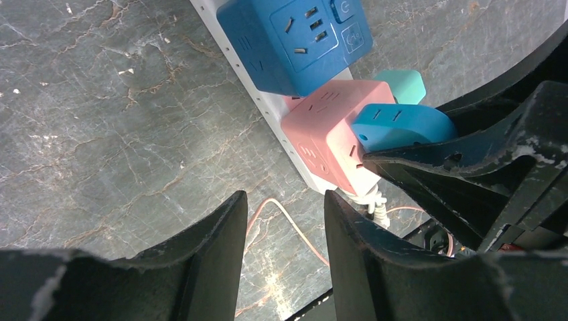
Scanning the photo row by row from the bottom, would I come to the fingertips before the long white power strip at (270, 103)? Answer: Yes.
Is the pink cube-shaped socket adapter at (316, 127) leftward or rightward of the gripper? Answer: It's right for the pink cube-shaped socket adapter at (316, 127).
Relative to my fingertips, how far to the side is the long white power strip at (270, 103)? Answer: 1.1 centimeters to the left to line up with the long white power strip at (270, 103).
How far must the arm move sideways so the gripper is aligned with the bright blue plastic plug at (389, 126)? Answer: Around 5.3 centimeters to the right.
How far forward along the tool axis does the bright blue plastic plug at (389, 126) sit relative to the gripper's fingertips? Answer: It's 2.5 centimeters.
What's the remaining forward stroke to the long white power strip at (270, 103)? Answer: Estimated 9.1 centimeters.
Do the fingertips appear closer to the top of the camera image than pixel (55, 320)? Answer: Yes.
